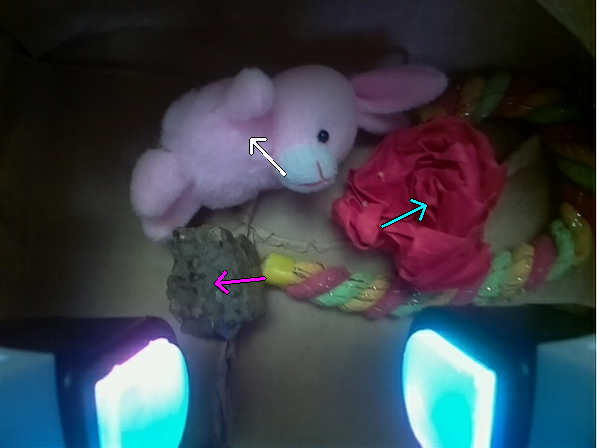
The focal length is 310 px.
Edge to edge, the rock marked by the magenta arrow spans 33 millimeters.
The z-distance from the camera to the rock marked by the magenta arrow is 97 millimeters.
